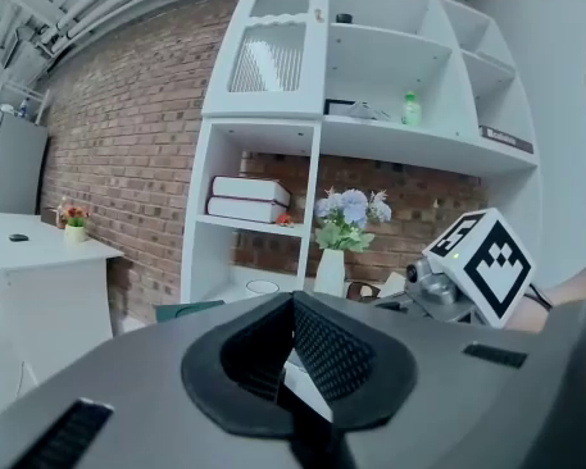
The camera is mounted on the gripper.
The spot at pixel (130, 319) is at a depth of 34 in.
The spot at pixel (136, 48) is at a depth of 28 in.
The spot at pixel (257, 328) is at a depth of 3 in.
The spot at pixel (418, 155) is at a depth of 19 in.
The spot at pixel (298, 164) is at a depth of 27 in.
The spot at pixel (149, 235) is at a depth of 31 in.
